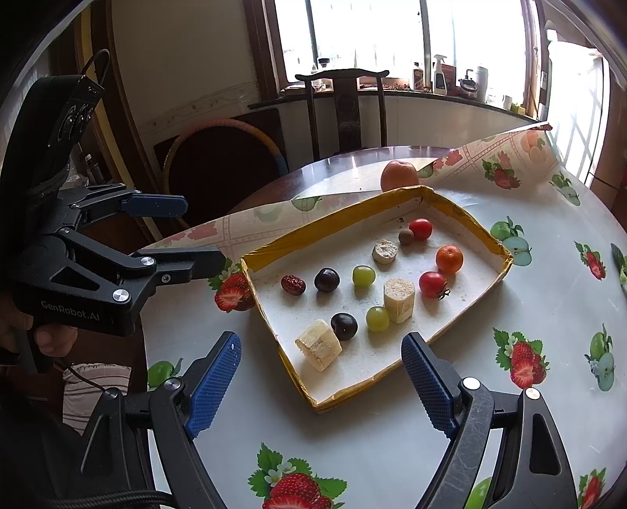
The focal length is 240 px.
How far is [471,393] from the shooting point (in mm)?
65

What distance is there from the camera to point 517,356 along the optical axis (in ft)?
0.62

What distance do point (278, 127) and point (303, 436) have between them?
1.31 metres

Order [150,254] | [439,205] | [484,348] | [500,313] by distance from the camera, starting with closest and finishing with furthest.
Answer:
[150,254] < [484,348] < [500,313] < [439,205]

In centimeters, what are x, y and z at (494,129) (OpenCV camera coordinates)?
(108.0, -86.7, 101.2)

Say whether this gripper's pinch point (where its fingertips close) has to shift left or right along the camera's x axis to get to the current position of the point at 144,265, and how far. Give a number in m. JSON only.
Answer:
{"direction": "left", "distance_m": 0.082}

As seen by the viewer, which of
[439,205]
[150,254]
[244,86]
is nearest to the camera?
[150,254]

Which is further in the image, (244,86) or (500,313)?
(244,86)

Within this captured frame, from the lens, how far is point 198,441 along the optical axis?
167mm

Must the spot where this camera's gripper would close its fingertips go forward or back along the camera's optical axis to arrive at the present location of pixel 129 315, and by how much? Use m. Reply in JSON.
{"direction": "back", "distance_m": 0.058}

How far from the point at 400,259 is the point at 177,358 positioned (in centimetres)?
31.0

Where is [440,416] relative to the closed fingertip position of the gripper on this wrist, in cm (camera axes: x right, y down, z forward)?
(4.2, 1.7, -6.2)

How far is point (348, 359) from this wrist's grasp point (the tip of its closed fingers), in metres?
0.10

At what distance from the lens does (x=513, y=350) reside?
0.20 meters

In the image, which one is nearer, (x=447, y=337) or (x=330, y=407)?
(x=330, y=407)

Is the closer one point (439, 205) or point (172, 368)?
point (172, 368)

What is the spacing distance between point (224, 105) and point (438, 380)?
1.40 metres

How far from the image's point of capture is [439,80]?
0.91 meters

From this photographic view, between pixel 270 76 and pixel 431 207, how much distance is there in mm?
1117

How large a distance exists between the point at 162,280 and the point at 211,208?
1453 mm

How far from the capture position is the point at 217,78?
872mm

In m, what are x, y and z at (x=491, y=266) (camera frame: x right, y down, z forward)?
(0.235, -0.005, 0.270)

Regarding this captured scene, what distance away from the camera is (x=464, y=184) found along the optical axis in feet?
1.27

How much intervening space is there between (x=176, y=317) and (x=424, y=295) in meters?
0.32

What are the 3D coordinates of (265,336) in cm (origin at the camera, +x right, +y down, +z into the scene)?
(-6.0, 7.4, 25.3)

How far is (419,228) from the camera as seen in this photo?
0.999ft

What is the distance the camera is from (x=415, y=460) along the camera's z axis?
0.14 metres
